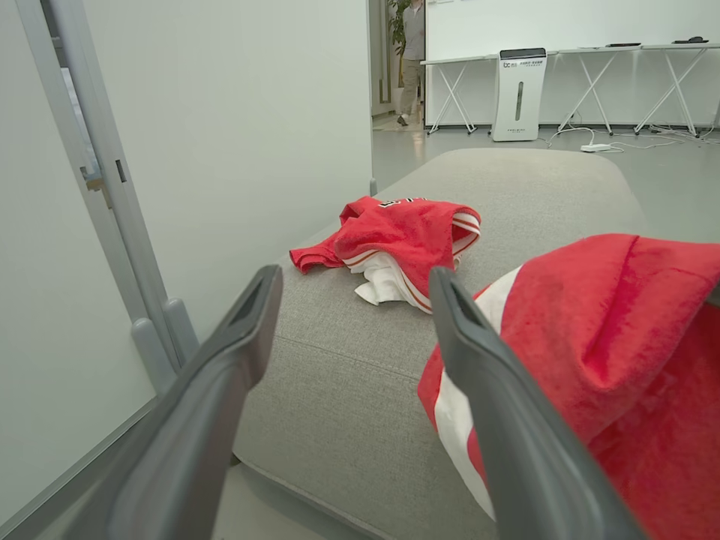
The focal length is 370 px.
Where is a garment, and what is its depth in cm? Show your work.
Location: (402, 237)
Edges: (375, 304), (391, 201)
Size in the image = √((391 − 375)² + (304 − 201)²) = 104 px
Physical size ≈ 11.4 cm
Distance = focal length × physical size ÷ size in the image = 370 × 11.4 ÷ 104 = 40.6 cm
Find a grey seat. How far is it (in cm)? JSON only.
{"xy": [335, 433], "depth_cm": 37.6}
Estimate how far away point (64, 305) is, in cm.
52.3
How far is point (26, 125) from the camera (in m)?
0.452
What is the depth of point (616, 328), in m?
0.153
